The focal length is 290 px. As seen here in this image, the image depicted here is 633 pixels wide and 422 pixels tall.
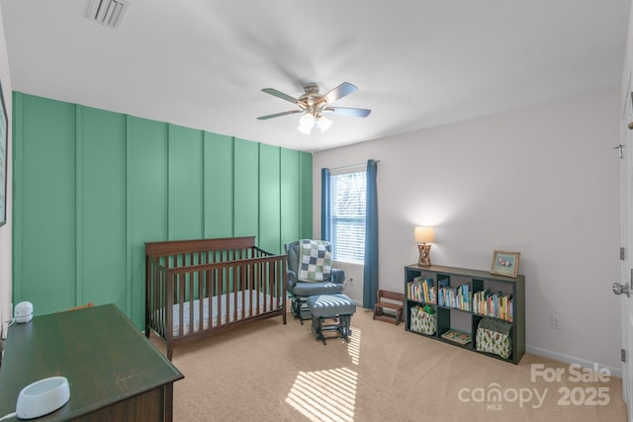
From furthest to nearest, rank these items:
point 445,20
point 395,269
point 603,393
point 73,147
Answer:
point 395,269 > point 73,147 > point 603,393 > point 445,20

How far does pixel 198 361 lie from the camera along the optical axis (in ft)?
8.58

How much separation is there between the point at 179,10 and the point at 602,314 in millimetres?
3774

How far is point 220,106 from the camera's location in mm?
2811

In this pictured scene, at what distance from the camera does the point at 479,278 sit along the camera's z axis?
9.23ft

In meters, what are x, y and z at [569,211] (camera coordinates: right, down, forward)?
(2.26, 0.00, 2.61)

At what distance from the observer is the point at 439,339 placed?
3.07 metres

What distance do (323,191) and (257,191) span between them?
107 centimetres

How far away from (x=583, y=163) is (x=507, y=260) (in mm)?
1052

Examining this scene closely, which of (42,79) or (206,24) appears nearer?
(206,24)

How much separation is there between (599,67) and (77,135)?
4368 millimetres

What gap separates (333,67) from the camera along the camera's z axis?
6.80 ft

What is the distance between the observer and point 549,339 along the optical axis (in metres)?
2.71

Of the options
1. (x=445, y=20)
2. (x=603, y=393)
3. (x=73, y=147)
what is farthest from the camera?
(x=73, y=147)

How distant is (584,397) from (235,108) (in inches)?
145

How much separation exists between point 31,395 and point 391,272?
11.8 feet

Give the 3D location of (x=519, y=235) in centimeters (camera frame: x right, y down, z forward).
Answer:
(201, 24, 288)

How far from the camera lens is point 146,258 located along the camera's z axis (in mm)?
3166

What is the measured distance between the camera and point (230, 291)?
378 centimetres

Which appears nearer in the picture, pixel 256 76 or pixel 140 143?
pixel 256 76

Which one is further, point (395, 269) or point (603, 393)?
point (395, 269)

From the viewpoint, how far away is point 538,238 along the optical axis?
278cm

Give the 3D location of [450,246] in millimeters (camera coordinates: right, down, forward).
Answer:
(1542, 410, 3352)
